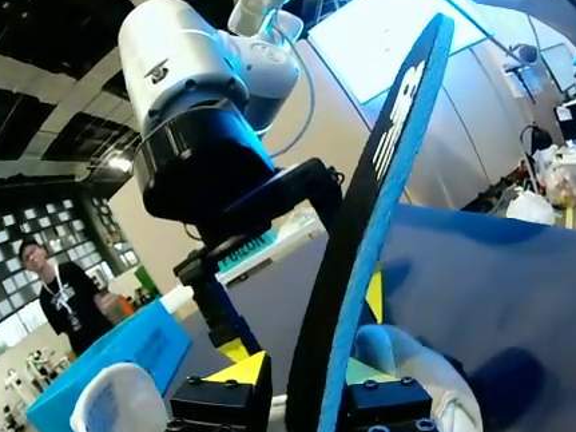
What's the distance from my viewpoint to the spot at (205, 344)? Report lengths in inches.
That's 22.2 inches.
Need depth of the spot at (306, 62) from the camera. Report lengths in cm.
Somewhere near 192.8 centimeters.
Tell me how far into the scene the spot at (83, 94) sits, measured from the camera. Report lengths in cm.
Approximately 412.6 centimeters.
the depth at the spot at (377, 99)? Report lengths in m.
Depth: 1.877 meters.
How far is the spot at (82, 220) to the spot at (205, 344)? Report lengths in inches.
That's roughly 308.1 inches.
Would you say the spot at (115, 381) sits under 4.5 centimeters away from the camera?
no
